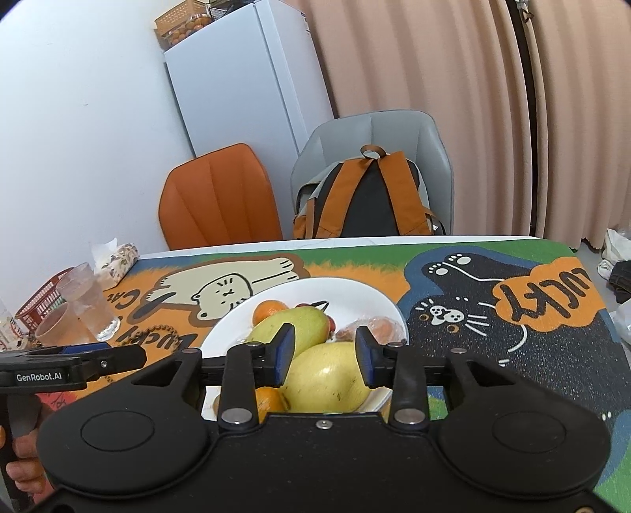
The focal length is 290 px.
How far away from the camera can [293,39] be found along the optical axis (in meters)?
0.93

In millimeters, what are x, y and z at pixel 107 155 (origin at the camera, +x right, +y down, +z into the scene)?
(-766, -370, 786)

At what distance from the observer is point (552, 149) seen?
1.03 meters

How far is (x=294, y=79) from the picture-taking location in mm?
916

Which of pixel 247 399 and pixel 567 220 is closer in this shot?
pixel 247 399

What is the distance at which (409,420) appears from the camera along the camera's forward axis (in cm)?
5.6

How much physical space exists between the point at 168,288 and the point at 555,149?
161.2 centimetres

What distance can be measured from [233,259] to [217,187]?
662 mm

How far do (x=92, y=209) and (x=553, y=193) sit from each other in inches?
78.52

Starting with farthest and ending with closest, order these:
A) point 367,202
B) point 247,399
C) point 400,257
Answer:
point 367,202, point 400,257, point 247,399

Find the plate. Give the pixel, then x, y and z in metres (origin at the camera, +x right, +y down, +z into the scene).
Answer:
(236, 322), at (-0.098, 0.069, 0.313)

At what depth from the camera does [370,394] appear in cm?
20.2

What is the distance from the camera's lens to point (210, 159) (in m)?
1.07

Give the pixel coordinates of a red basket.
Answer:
(38, 296)

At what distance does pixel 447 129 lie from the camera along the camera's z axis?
1213mm

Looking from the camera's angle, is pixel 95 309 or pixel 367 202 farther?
pixel 367 202

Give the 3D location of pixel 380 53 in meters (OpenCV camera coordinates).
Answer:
(0.264, -0.970, 1.113)

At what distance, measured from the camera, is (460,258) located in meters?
0.37

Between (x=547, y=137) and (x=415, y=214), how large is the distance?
1.05 meters
